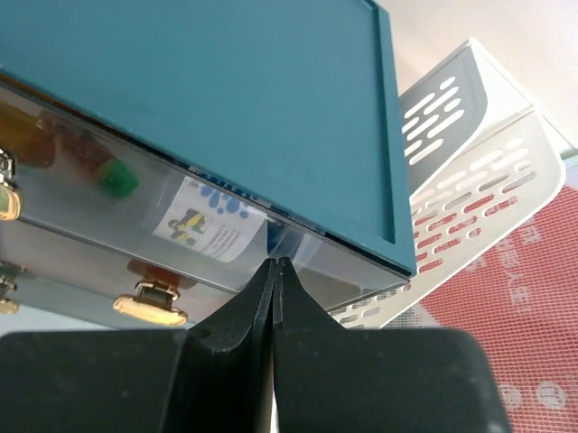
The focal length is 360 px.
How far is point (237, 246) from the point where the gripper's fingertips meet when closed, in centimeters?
1.9

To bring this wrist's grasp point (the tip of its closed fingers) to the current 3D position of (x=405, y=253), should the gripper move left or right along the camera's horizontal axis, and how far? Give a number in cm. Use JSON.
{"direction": "right", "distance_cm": 5.5}

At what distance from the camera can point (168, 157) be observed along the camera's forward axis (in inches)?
4.30

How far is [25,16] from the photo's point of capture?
10.0 cm

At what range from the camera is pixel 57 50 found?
101 millimetres

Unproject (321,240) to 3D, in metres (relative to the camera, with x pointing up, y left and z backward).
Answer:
(-0.008, -0.012, -0.141)

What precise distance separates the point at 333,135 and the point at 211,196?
7.0 centimetres

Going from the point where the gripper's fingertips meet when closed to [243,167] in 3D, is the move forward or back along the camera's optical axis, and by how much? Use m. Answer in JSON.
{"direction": "back", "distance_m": 0.026}

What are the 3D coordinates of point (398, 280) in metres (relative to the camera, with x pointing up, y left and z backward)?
(-0.027, -0.048, -0.159)

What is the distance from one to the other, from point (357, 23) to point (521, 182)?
0.159 m

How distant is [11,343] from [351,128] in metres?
0.165

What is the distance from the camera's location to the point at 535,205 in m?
0.235

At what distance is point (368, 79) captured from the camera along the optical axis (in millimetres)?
212

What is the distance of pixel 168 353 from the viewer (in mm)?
32

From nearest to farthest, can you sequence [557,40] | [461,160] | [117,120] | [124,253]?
[117,120] < [124,253] < [461,160] < [557,40]

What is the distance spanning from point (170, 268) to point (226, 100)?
3.42 inches

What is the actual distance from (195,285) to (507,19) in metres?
0.361

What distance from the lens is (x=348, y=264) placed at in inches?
6.03

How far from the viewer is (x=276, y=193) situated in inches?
4.99

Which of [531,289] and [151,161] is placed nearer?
[151,161]

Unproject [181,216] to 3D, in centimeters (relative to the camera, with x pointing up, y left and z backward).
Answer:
(0.1, 4.1, -13.4)

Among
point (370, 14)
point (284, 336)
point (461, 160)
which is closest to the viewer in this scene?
point (284, 336)

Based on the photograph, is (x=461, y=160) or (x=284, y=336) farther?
(x=461, y=160)

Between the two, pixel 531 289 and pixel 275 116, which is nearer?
pixel 275 116

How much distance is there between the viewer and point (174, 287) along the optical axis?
194 millimetres

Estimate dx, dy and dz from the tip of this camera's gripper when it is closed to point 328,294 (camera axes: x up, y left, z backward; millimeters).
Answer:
(-19, -24, -30)

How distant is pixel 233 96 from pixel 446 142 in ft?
0.452
